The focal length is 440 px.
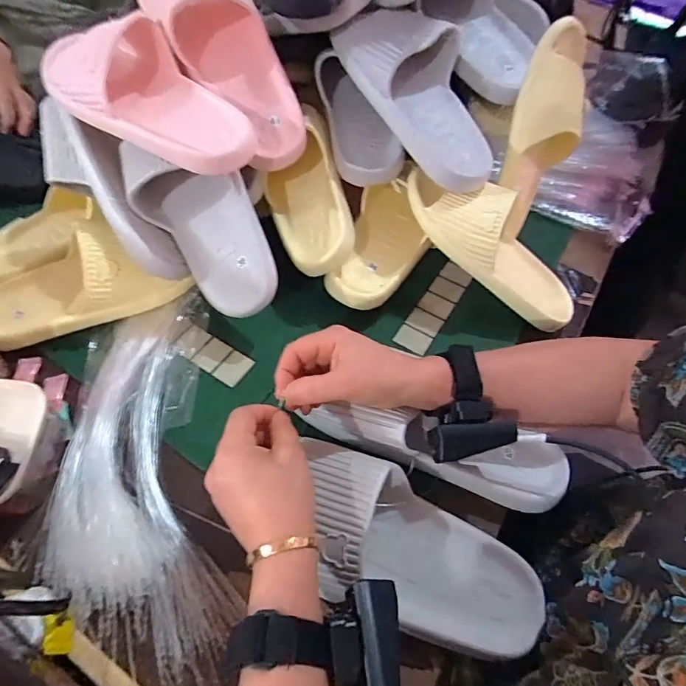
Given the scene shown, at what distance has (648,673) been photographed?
0.733 feet

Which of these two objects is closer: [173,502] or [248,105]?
[173,502]

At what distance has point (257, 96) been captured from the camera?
1.565 feet

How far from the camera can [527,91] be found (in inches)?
18.87

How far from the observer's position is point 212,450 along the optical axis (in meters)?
0.436

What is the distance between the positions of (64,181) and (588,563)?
2.008ft

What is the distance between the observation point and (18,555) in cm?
37.7

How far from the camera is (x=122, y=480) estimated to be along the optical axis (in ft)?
1.302

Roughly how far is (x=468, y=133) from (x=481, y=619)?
473 millimetres

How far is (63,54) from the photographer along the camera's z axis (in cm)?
47.2

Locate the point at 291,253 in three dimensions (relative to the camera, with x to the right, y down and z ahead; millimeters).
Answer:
(-60, -105, 513)

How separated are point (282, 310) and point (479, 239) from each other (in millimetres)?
236

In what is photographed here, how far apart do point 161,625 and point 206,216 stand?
0.380m

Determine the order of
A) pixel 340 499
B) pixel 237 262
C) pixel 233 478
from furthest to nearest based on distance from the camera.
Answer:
pixel 237 262 > pixel 340 499 > pixel 233 478

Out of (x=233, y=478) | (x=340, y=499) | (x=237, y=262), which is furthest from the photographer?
(x=237, y=262)

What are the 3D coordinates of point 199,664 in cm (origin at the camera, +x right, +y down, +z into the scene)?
(-11.1, 24.9, 33.9)

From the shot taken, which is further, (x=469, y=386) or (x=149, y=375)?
(x=149, y=375)

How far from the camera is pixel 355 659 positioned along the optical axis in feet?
0.816

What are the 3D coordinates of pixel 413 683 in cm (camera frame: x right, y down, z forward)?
(5.5, 26.4, 34.0)

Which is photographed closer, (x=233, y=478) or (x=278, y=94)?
(x=233, y=478)

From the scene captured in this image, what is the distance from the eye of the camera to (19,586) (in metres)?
0.362

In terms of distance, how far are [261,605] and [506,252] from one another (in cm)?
45.3
